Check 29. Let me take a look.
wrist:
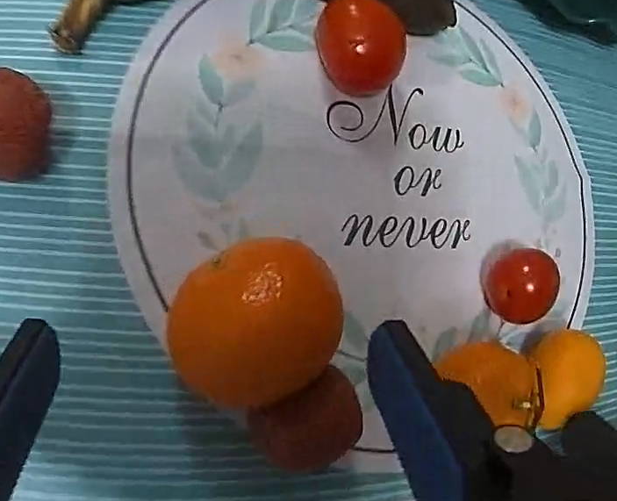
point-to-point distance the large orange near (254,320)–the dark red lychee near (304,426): 3 cm.
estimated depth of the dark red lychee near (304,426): 13 cm.
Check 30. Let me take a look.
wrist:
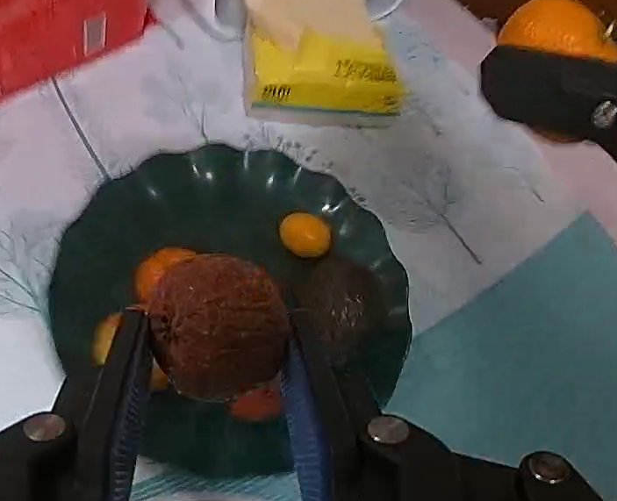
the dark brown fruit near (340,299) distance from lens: 32 cm.
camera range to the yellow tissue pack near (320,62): 43 cm.
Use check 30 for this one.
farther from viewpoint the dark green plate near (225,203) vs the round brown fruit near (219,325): The dark green plate.
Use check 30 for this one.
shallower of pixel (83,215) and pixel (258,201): Pixel (83,215).
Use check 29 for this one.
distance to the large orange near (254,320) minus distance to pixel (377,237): -6 cm.
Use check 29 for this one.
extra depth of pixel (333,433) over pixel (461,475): 6 cm.
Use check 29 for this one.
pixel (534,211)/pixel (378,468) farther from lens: Pixel (534,211).
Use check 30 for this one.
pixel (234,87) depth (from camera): 47 cm.
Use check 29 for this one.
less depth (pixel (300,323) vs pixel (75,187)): Pixel (300,323).
